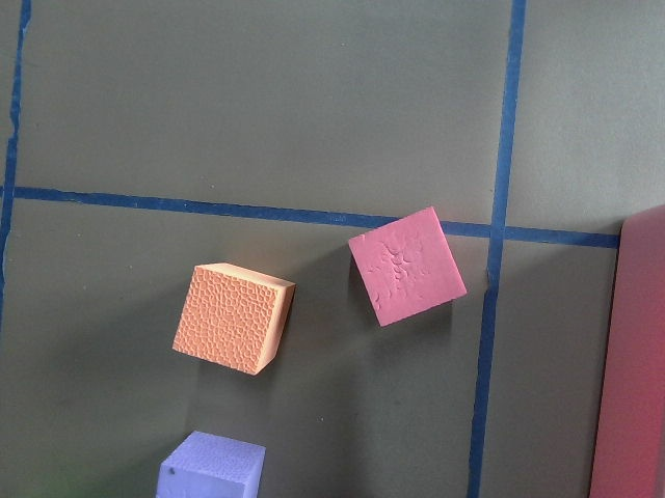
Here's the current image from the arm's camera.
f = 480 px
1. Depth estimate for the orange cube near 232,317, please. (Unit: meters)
0.320 m
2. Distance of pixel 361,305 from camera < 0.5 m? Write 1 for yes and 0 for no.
1
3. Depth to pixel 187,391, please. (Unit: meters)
0.386 m
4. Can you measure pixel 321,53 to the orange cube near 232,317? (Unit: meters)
0.215 m
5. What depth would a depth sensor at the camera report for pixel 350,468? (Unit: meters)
0.372 m
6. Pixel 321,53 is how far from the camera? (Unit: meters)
0.376 m
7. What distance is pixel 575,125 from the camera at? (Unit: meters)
0.356 m
